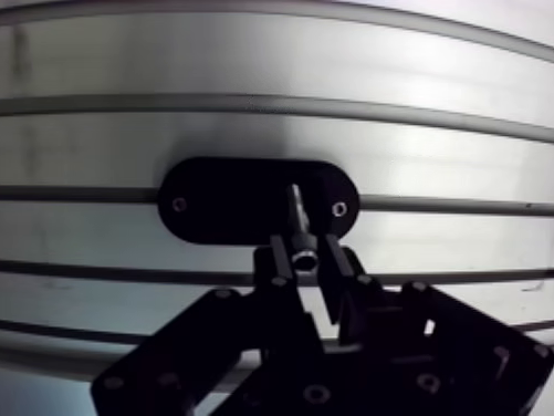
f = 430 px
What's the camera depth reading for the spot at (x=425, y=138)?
Its depth is about 220 mm.
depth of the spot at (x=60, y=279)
Looks like 232 mm.
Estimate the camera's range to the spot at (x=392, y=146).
I'd say 220 mm.
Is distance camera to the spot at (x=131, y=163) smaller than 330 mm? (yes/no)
yes
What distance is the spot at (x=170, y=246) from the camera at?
230 mm, roughly.
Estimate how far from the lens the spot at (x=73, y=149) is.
Close to 203 mm.
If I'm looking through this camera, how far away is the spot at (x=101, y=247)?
About 226 mm.
